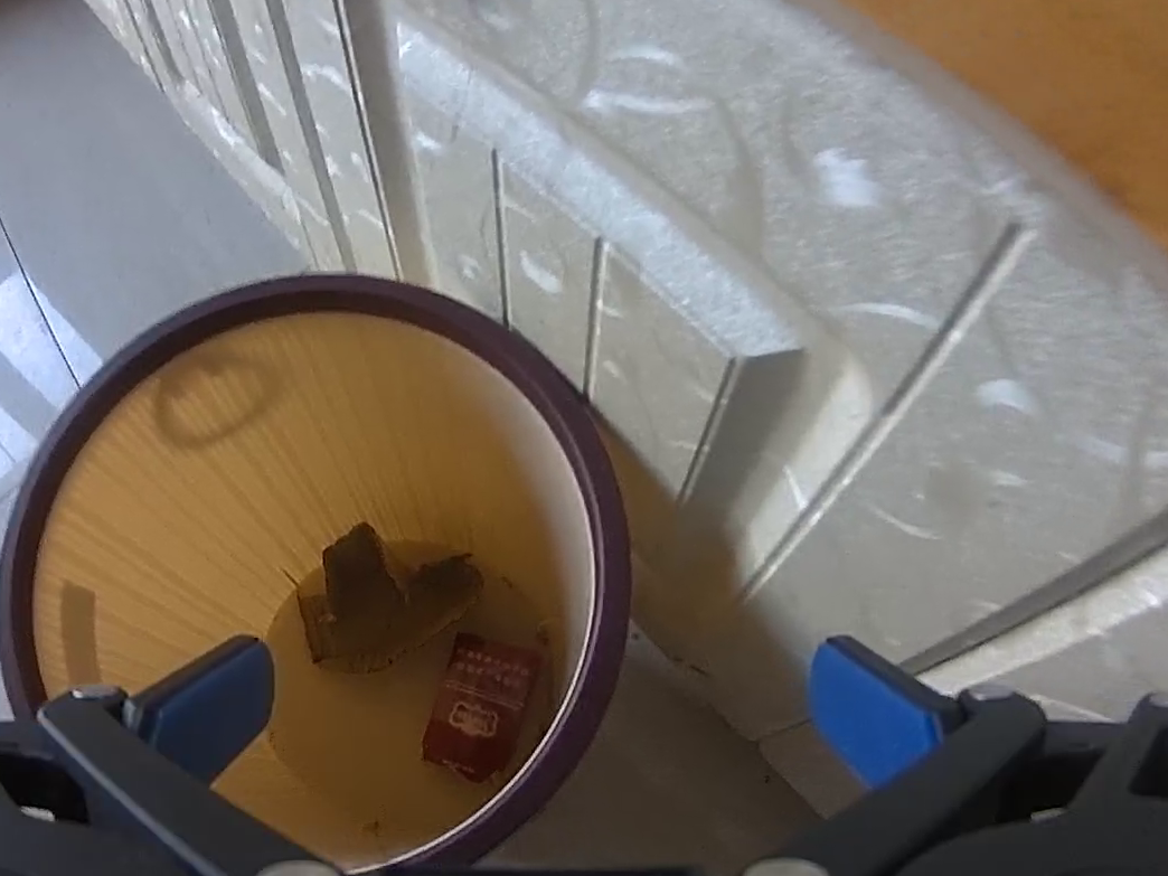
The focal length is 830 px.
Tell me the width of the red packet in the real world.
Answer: It's about 5.5 cm across.
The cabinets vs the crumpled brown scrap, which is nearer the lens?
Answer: The nearer one is the cabinets.
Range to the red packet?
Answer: About 47.8 cm.
